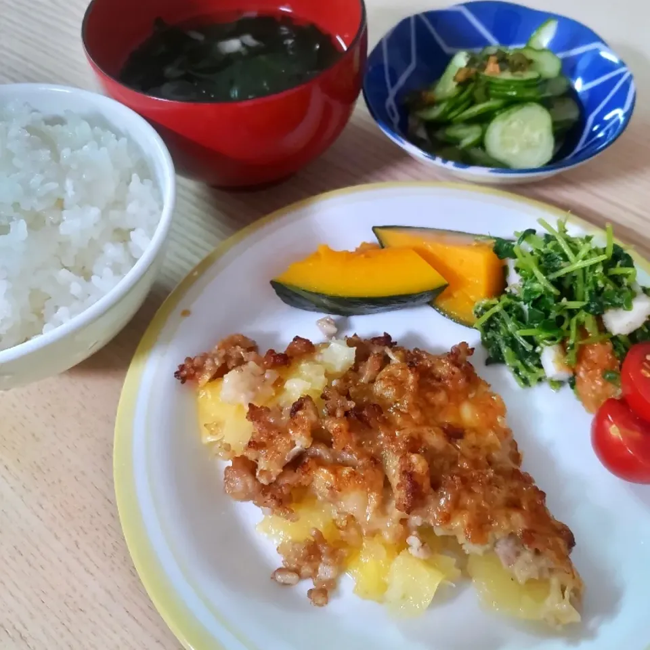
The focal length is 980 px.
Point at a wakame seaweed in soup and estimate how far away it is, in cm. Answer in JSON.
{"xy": [227, 58], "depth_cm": 40.0}
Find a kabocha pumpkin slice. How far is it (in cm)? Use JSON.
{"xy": [359, 280], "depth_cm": 37.6}
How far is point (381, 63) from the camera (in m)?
0.431
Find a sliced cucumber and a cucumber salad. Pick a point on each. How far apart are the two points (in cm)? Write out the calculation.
Sliced cucumber: at (521, 137), depth ≈ 40.7 cm
Cucumber salad: at (497, 106), depth ≈ 42.1 cm
Offset in the image plane ≈ 1.7 cm
Depth offset = 42.1 − 40.7 = 1.4 cm
Straight-line distance = √(offset in the image plane² + depth offset²) = √(1.7² + 1.4²) = 2.2 cm
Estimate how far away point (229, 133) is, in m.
0.371
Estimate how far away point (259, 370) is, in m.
0.350
